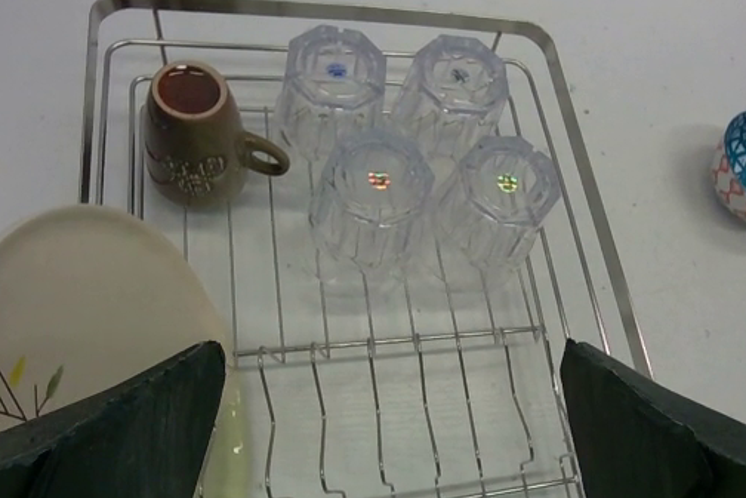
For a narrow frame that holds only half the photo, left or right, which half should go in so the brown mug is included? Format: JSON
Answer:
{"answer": "left"}
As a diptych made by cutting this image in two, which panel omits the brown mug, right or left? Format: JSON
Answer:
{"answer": "right"}
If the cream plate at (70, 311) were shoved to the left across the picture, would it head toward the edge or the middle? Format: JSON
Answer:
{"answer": "the edge"}
